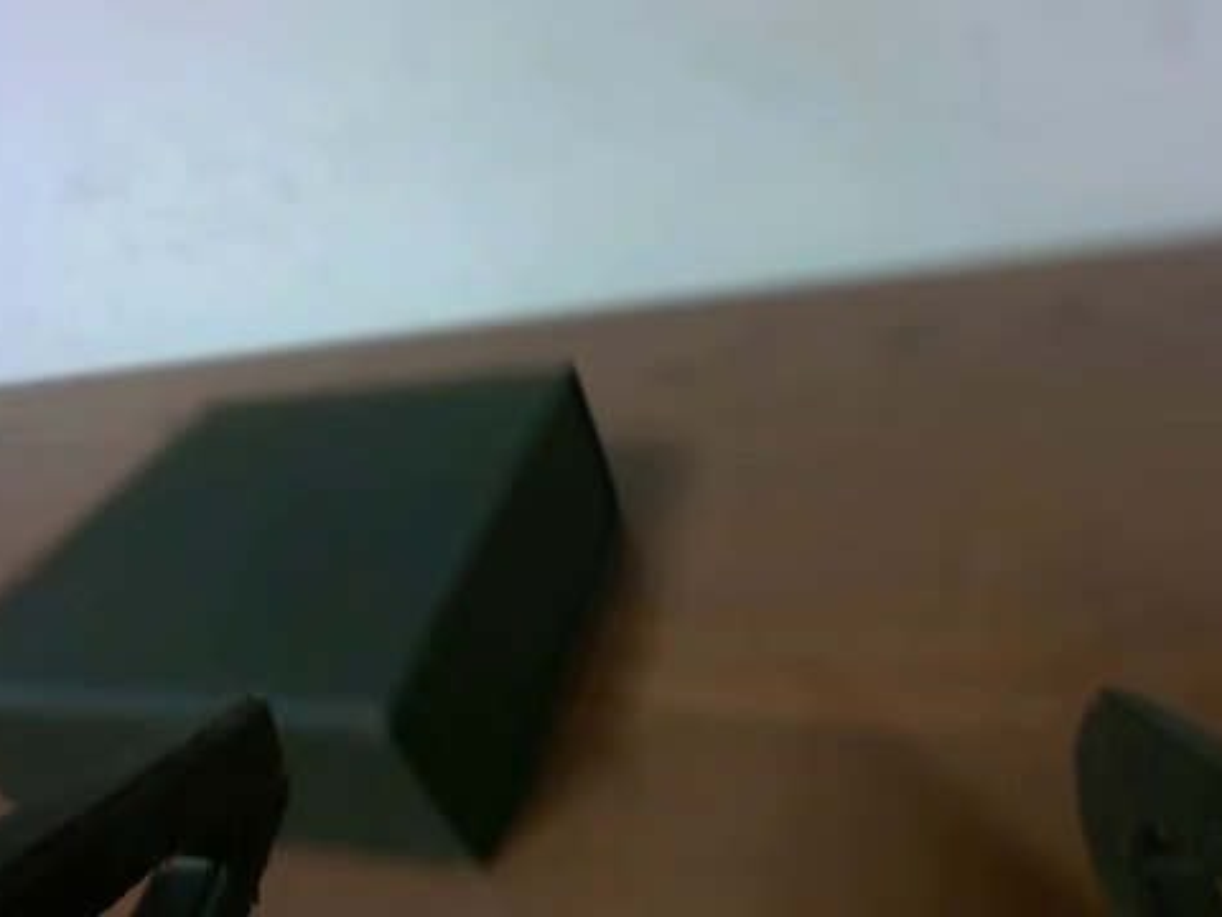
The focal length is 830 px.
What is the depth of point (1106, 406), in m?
0.371
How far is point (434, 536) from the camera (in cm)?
27.7
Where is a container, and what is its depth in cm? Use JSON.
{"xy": [296, 574], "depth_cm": 27.9}
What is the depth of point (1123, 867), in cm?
8.6
